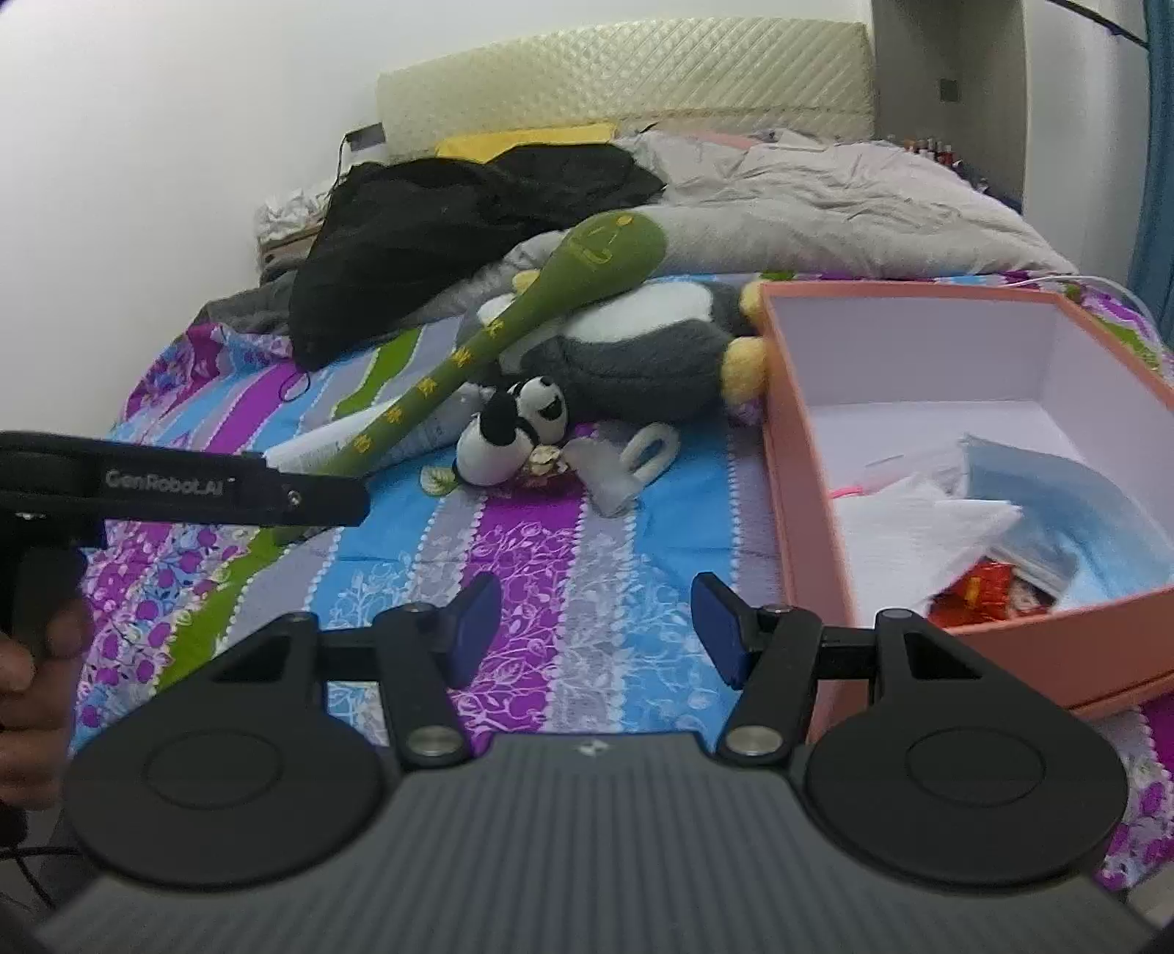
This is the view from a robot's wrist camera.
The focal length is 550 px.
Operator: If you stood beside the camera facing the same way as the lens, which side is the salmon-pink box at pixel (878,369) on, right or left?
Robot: right
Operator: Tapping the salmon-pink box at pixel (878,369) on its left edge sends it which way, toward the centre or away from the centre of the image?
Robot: away from the centre
